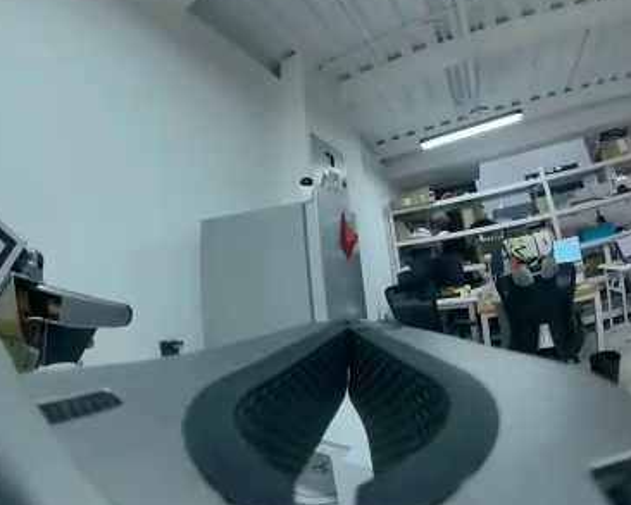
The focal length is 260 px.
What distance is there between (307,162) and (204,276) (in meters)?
0.932

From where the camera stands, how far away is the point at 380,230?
10.212 ft

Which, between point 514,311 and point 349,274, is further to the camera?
point 514,311

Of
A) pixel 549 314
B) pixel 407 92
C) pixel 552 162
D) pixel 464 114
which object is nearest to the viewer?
pixel 549 314

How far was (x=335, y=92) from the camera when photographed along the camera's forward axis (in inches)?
80.93

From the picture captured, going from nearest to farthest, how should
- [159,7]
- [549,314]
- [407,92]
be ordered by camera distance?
[159,7] → [549,314] → [407,92]

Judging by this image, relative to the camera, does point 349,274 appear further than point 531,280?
No

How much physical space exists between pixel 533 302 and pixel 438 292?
1397 mm

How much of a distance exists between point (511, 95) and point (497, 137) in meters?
0.702

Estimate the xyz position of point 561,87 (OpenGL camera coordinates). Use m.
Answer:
(2.949, 1.824, -1.863)

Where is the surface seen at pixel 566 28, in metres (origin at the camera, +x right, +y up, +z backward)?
(1.898, 1.584, -0.931)

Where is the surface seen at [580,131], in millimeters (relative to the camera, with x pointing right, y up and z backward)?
(3532, 1406, -2162)

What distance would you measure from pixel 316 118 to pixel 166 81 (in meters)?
1.042

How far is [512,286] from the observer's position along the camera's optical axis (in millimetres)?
1387

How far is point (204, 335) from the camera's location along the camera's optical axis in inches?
42.35

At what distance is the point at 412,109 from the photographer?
256.5cm

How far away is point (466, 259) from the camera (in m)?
3.168

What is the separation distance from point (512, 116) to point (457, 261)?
64.89 inches

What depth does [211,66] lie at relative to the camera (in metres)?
1.224

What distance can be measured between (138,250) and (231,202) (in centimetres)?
54.1

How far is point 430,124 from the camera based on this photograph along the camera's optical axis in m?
2.939

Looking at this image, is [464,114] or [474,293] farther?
[464,114]

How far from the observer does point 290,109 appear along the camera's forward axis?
1662 millimetres
